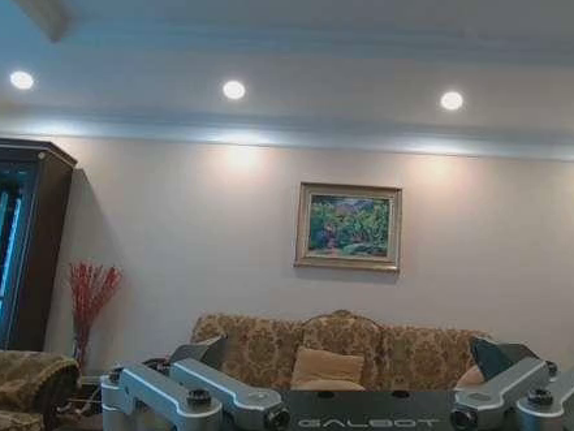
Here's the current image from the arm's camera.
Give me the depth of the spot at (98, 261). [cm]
392.3 centimetres.
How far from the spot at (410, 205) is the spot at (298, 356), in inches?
The distance is about 56.6 inches.
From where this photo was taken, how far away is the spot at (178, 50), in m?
I'd say 3.221 metres.
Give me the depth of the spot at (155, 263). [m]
Roughly 3.888 metres.
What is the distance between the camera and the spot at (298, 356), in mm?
About 3313 millimetres from the camera.
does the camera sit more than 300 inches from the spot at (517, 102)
No.
